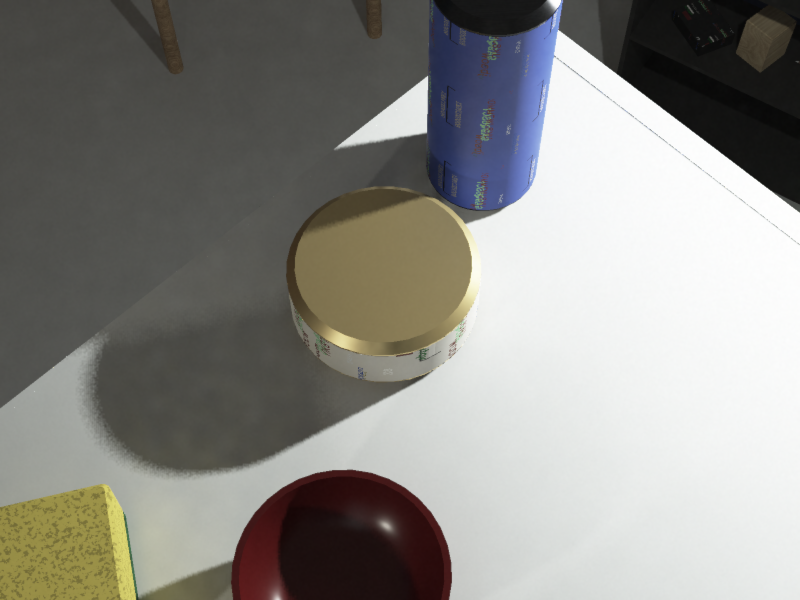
Tell me how wide the can at (384,283) is. In mm, please. No need to be exact.
83
